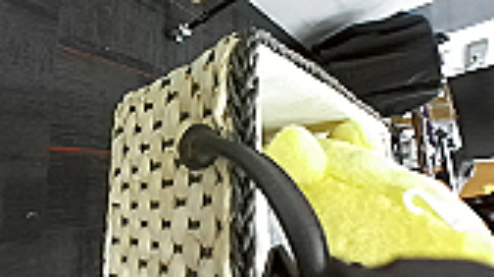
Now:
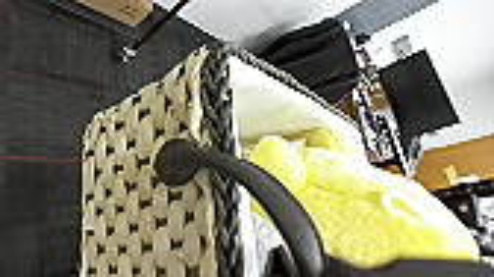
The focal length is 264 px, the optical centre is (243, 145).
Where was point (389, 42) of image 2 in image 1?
[463, 45]
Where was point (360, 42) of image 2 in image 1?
[438, 43]
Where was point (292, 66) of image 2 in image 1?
[357, 64]
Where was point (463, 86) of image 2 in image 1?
out of view
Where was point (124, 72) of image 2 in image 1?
[177, 53]
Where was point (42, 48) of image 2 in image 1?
[94, 20]
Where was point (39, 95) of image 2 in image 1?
[87, 76]
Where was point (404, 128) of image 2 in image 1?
[467, 147]
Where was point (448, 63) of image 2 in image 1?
out of view
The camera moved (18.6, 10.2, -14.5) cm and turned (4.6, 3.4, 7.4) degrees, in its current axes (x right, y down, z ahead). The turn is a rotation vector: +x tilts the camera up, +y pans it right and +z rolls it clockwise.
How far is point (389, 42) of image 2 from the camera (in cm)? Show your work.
Same point in image 1: (463, 45)
Lens distortion: small
With the camera's turn undone = (463, 45) rotated by (-4.6, -3.4, -7.4) degrees = (420, 48)
Disparity in x = 420 - 389 = 31 px
Pixels from centre = 420 - 243 = 177 px
Depth = (focal length × move right - pixels from centre × move ahead) / disparity = (264 × 18.6 - 177 × (-14.5)) / 31 = (4910.4 - (-2566.5)) / 31 = 7476.9 / 31 = 241.2 cm
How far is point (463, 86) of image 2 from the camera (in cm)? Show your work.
Same point in image 1: out of view, so can't triangulate
Depth ≈ 373.4 cm
